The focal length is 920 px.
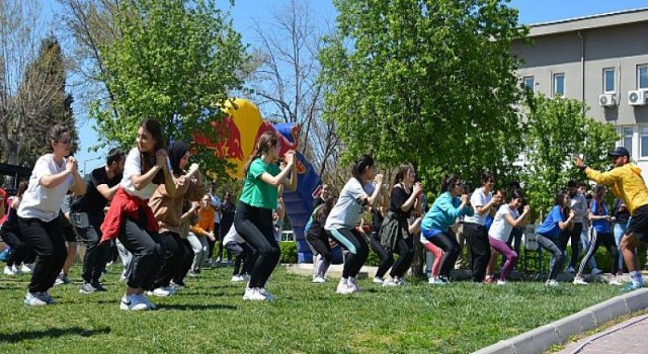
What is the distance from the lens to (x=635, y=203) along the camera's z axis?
12562mm

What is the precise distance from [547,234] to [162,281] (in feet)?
25.8

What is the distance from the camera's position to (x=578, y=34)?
1769 inches

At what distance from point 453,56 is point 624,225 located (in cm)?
497

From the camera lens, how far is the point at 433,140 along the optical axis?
63.5 feet

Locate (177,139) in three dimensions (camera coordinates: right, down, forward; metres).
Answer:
(-4.06, -1.05, 25.48)

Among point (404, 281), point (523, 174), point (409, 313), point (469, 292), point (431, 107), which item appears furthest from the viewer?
point (523, 174)

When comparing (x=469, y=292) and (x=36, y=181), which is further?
(x=469, y=292)

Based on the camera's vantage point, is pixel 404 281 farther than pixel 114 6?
No

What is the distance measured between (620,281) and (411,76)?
5.84m

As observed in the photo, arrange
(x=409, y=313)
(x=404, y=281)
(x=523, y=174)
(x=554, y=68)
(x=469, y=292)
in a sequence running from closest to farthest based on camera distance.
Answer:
(x=409, y=313) → (x=469, y=292) → (x=404, y=281) → (x=523, y=174) → (x=554, y=68)

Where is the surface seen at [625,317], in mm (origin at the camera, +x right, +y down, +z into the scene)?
(3276, 1525, 9984)

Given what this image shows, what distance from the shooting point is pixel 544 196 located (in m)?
35.4

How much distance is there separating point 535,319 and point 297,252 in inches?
750

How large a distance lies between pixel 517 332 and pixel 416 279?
29.5 feet

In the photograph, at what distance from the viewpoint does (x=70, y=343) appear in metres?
6.97

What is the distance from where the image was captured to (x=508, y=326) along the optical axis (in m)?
8.45

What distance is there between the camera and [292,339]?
7.27 m

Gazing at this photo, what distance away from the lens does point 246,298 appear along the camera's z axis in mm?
10344

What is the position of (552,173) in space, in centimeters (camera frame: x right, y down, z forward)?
(892, -14, 3584)

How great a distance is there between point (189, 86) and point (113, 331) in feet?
61.5

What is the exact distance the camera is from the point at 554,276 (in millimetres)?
15617
